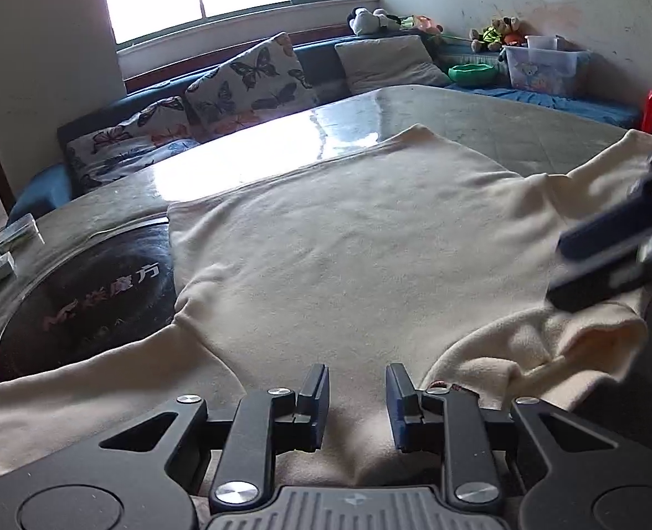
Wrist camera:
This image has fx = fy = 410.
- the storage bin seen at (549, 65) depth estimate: 1.63 metres
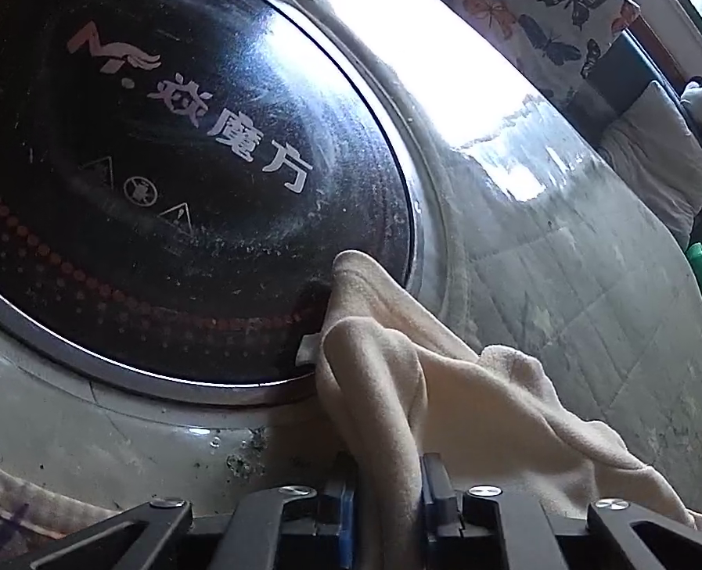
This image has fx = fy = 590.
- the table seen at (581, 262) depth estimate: 0.39 metres
